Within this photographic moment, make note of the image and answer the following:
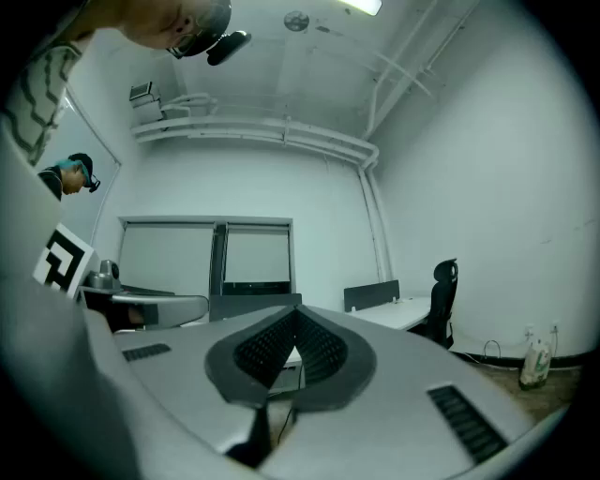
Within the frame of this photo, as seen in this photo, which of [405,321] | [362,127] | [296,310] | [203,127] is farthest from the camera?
[362,127]

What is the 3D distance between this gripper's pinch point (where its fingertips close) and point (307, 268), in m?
1.336

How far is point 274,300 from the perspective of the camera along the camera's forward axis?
3.782ft

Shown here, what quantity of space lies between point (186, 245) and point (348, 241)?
1.844 m

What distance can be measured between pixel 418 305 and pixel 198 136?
311.5 centimetres

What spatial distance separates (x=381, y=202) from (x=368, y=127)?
43.60 inches

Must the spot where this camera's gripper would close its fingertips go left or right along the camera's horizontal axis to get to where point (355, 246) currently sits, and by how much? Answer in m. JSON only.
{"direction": "right", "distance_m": 0.718}

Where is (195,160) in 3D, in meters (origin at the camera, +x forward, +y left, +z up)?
(1.463, 1.308, 0.990)

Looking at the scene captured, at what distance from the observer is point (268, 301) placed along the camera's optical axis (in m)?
1.140

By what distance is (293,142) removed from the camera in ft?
5.447

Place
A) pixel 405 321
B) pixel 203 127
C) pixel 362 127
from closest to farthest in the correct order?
1. pixel 405 321
2. pixel 203 127
3. pixel 362 127

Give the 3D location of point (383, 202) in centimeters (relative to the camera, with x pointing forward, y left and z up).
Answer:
(191.9, -131.4, 52.4)

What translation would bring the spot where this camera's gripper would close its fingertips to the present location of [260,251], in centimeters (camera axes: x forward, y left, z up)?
(141.9, 40.0, -10.3)

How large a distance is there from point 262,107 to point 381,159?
2.009 metres

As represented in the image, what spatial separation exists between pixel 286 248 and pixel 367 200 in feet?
4.424

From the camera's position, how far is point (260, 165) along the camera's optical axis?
1.653m

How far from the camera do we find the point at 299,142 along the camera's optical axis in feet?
5.357

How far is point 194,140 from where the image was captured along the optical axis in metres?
1.552

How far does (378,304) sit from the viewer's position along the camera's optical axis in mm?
1354

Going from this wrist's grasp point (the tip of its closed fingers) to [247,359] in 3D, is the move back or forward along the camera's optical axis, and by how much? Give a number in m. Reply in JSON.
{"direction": "back", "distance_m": 0.055}

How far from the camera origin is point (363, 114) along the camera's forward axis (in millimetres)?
1799

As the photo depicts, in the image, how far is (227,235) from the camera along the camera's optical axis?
148.5 cm

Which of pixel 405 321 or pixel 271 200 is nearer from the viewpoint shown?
pixel 405 321

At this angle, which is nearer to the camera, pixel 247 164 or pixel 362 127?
pixel 247 164

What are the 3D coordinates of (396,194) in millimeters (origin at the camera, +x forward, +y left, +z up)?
(1715, -1394, 607)

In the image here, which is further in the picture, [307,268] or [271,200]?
[271,200]

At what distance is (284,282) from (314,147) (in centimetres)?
181.5
